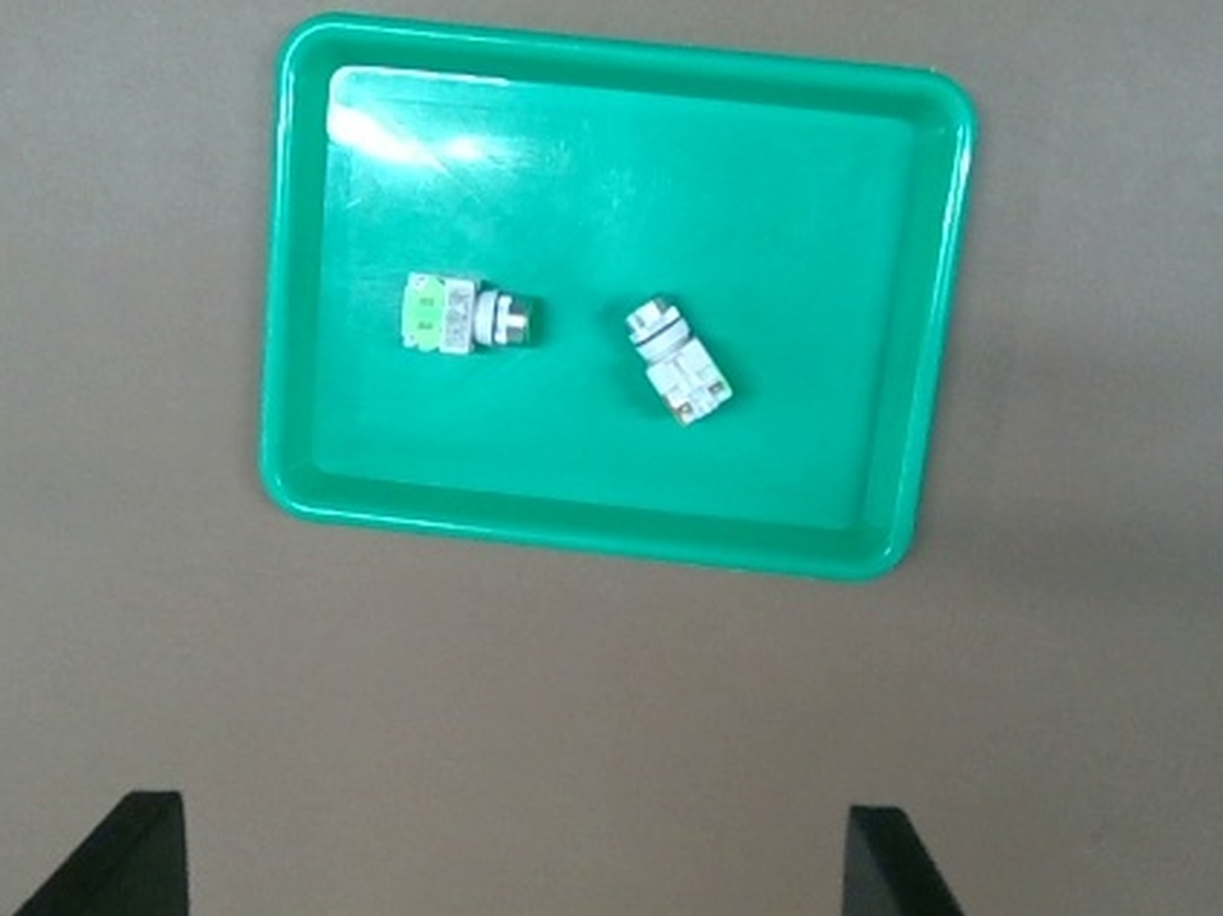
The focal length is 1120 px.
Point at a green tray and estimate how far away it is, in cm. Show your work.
Position in the image: (782, 195)
Endpoints: (273, 266), (944, 329)
Apparent size = √((944 − 273)² + (329 − 266)²) = 674 px
Real size ≈ 33.5 cm
Distance = focal length × real size ÷ apparent size = 1120 × 33.5 ÷ 674 = 55.7 cm
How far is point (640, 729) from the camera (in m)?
0.627
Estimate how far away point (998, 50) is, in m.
0.546
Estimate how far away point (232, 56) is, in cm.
56.4
